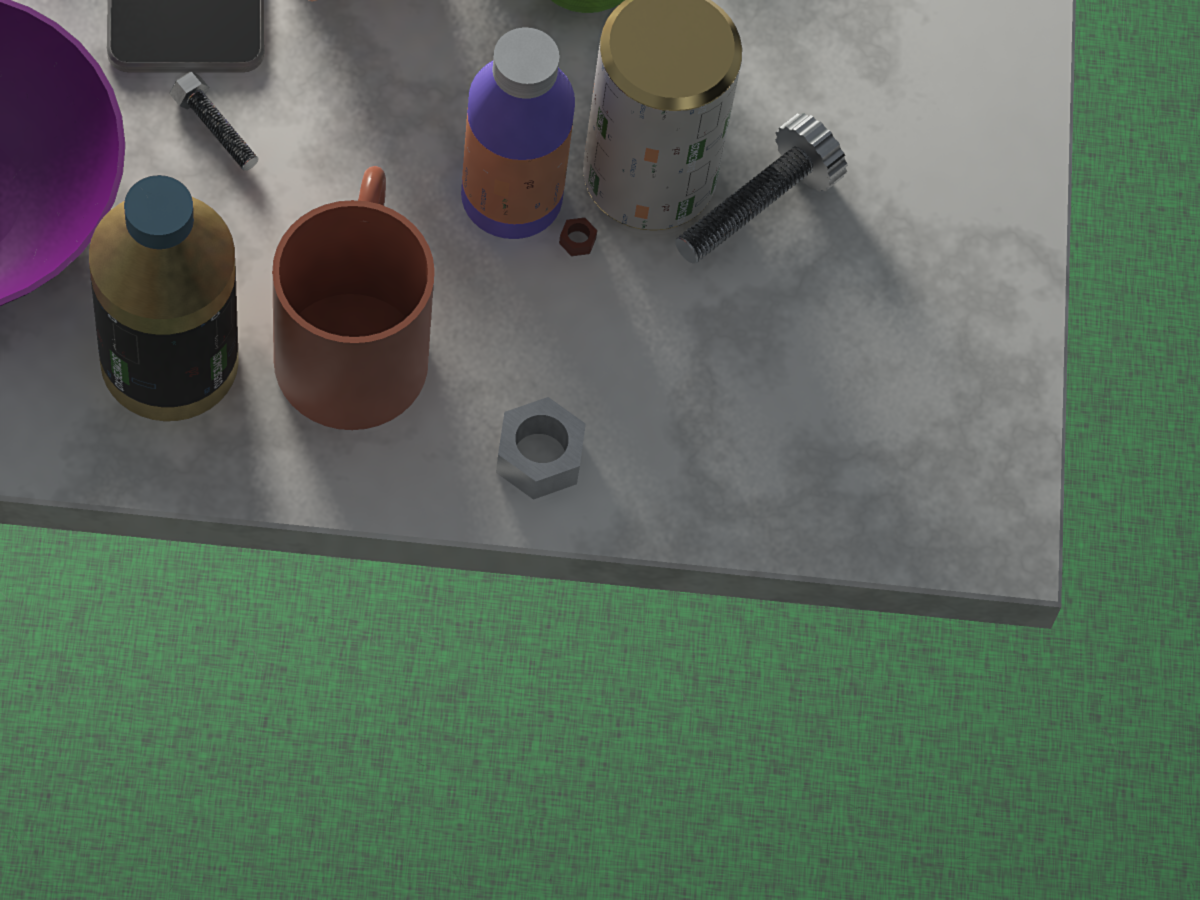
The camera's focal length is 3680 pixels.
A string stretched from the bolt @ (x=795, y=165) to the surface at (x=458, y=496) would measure 0.24 metres.
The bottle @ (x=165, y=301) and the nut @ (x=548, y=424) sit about 0.20 metres from each other.
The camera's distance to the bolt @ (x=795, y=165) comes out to 1.79 metres.
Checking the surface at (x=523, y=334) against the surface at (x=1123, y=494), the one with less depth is the surface at (x=523, y=334).
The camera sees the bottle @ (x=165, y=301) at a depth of 1.63 metres.
